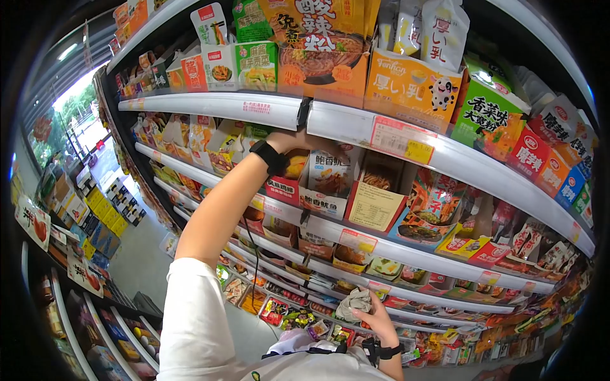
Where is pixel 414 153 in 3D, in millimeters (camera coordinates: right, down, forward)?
(113, -40, 185)

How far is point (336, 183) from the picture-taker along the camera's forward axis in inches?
14.77

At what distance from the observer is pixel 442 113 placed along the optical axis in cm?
15.9

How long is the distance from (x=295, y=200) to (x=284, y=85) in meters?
0.219

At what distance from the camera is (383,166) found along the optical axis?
40.4 centimetres

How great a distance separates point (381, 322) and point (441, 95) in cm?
42.7

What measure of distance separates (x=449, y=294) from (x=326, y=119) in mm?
593

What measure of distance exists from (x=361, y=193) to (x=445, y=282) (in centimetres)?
44.1

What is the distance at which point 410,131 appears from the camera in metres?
0.180

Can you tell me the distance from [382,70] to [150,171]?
1.106 metres

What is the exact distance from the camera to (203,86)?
0.265m

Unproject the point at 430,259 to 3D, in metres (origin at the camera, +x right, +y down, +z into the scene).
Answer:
(0.238, 0.135, 0.313)

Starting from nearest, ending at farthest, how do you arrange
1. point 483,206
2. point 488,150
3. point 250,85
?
point 488,150 < point 250,85 < point 483,206

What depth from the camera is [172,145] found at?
463mm

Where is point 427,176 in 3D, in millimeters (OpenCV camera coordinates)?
(194, -24, 280)

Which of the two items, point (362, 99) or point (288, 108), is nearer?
point (362, 99)

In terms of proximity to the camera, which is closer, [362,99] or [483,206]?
[362,99]

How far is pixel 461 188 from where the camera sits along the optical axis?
0.856 ft

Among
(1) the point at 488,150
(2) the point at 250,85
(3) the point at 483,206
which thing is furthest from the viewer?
(3) the point at 483,206

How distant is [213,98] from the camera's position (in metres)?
0.264

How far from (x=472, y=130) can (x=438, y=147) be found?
0.050 meters

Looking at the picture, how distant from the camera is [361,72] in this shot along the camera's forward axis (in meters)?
0.172

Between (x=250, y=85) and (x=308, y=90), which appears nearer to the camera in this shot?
(x=308, y=90)
